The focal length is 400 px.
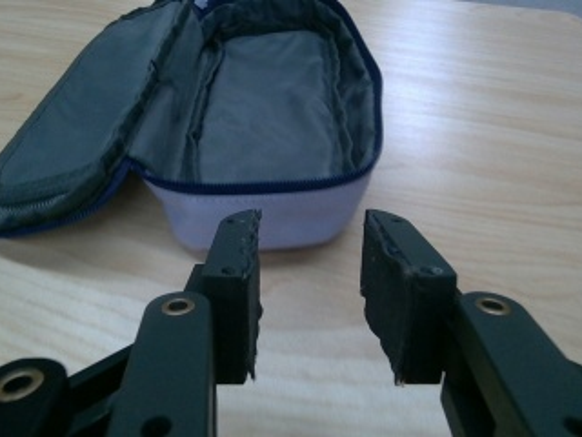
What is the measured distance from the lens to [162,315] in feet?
0.22

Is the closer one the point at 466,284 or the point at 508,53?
the point at 466,284

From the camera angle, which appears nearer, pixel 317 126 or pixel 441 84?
pixel 317 126

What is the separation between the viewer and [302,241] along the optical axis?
19.5 centimetres

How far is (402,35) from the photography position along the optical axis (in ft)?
1.13

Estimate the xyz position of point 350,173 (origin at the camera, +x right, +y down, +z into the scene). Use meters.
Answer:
(0.025, -0.019, 0.172)

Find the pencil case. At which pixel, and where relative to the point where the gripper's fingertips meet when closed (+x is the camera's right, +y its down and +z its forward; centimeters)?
(259, 119), offset (-2.7, -7.3, 15.2)

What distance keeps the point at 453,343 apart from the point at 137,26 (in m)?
0.28

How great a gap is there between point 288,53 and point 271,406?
9.91 inches

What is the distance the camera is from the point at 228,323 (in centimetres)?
7.6

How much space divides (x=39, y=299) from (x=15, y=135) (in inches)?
4.50

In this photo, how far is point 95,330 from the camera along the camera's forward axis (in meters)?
0.18

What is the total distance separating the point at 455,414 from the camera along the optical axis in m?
0.07

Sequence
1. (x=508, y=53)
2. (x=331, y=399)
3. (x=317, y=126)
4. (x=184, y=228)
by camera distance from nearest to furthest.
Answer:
1. (x=331, y=399)
2. (x=184, y=228)
3. (x=317, y=126)
4. (x=508, y=53)

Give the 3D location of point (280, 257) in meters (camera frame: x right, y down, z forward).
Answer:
(-0.005, 0.020, 0.203)

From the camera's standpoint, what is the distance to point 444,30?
35.1 centimetres

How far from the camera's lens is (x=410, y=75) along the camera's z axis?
12.07 inches

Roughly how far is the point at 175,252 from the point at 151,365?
0.15m
